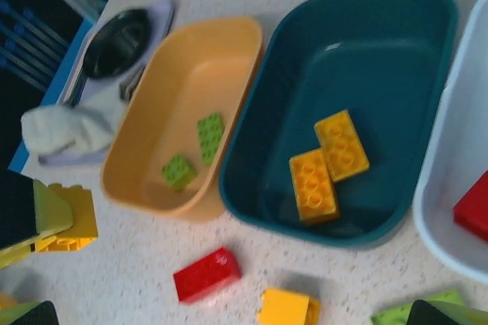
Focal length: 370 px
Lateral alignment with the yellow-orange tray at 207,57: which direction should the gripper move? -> Left.
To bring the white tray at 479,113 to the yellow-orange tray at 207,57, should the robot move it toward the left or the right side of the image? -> Left.
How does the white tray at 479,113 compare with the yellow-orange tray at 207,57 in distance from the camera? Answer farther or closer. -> Closer.
